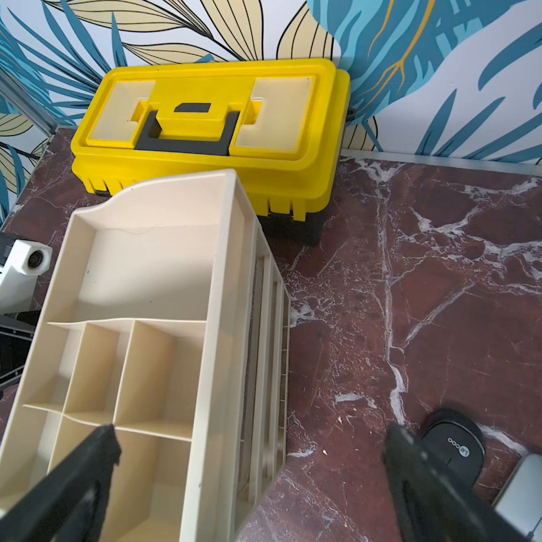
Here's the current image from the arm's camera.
[request] After mirroring the image top-to-bottom, is the beige organiser @ x=160, y=351 on the right or left side?
[A] left
[B] right
[reply] A
[request] To measure how far the mice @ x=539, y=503 is from the gripper, holding the tape's zero end at the mice, which way would the tape run as seen from the camera, right or left?
[A] left
[B] right
[reply] A
